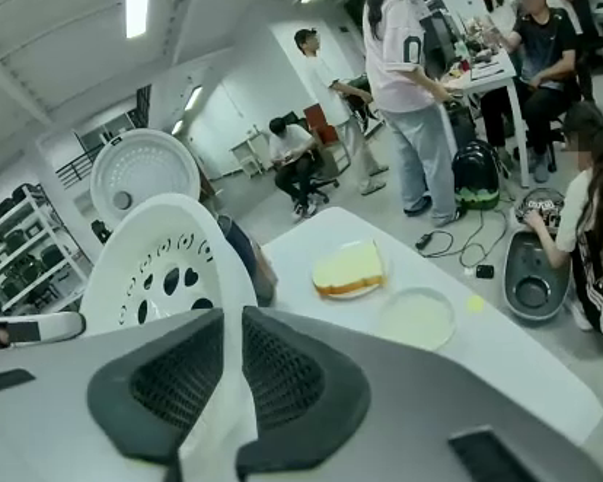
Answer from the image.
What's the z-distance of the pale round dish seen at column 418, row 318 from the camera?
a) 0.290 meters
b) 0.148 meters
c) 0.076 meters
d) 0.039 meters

a

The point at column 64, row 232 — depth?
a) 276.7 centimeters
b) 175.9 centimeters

b

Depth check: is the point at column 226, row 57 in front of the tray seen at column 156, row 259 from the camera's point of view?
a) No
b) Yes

a

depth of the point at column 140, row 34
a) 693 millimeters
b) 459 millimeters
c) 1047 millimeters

c

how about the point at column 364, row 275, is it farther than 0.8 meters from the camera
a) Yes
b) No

b

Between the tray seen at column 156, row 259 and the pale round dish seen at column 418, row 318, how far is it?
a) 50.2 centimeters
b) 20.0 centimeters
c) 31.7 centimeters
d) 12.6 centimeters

c

